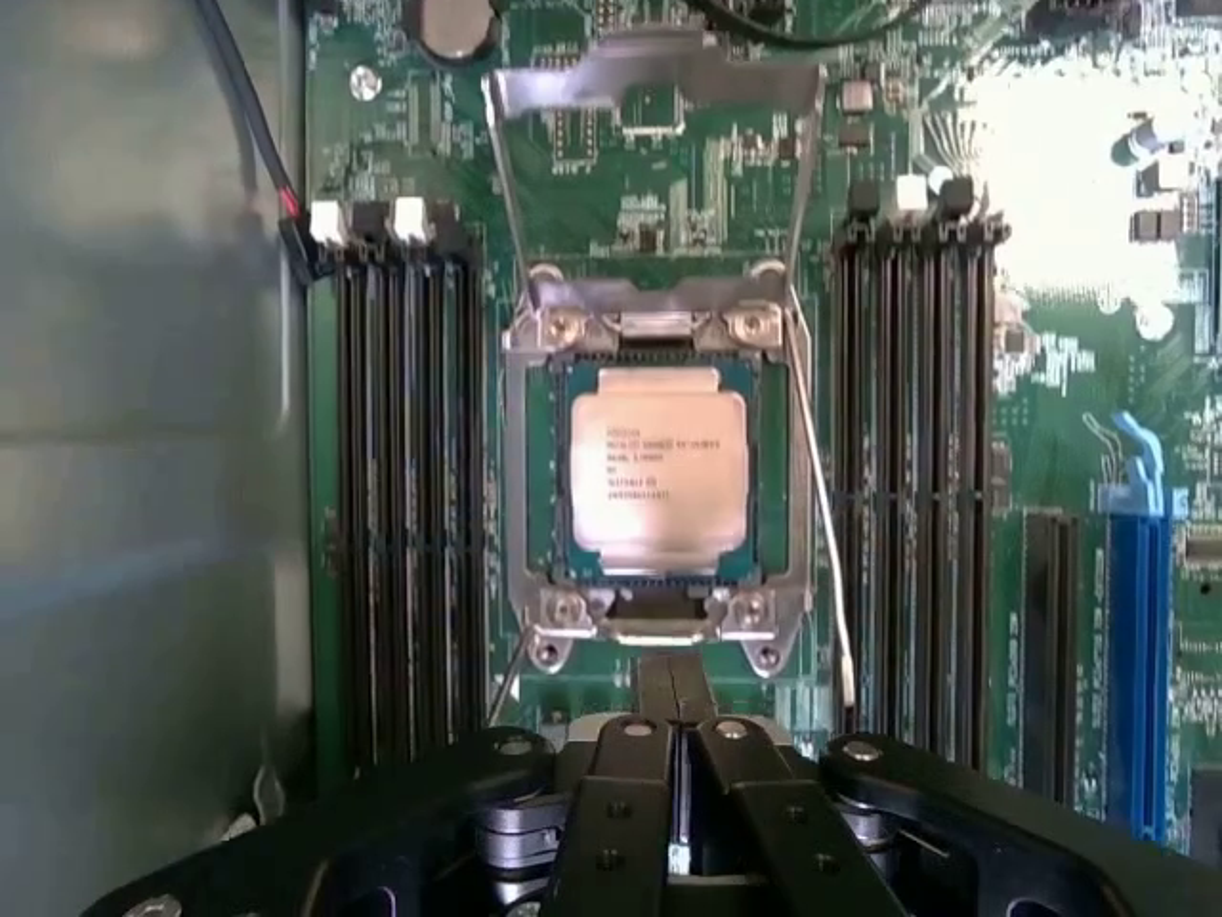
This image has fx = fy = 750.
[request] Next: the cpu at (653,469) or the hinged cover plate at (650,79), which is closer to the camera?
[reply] The hinged cover plate is in front.
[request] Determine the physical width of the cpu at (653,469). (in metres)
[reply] Just about 0.044 metres.
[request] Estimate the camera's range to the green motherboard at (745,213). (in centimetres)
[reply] Maybe 18.7 centimetres.
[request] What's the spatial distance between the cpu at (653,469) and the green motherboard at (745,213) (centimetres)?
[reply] That's roughly 6.8 centimetres.
